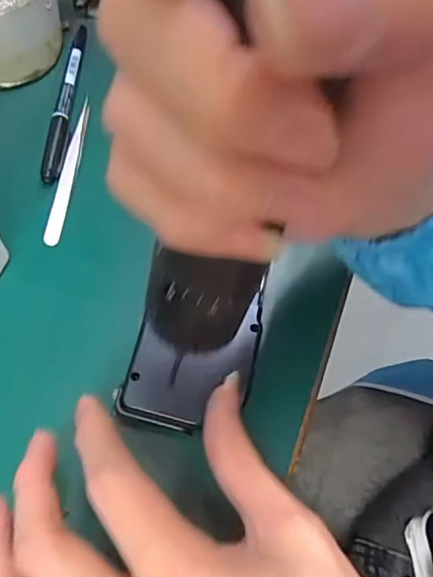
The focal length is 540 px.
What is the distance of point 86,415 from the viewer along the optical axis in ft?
0.66

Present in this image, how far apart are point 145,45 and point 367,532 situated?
1.287 ft

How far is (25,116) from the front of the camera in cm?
34.0

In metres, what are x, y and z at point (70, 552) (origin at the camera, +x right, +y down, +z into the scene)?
(-0.048, 0.086, 0.168)

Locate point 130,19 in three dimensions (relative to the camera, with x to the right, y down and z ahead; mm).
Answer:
(-18, -53, 105)

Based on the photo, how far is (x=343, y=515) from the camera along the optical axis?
1.355ft

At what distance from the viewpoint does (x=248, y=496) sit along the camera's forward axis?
0.648 feet

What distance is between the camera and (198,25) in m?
0.10

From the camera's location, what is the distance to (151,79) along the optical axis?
0.11m

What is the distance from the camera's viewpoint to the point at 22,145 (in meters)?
0.34

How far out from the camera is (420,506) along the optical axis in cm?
39.3

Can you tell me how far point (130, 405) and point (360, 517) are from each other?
246 millimetres

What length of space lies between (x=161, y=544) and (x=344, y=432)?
0.987 ft

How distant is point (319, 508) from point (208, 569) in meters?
0.29

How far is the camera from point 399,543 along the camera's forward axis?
0.37m

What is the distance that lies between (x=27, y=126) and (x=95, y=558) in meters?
0.27

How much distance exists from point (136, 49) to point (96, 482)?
13.3 cm

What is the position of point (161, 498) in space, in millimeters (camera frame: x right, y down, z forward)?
(-19, 68, 171)
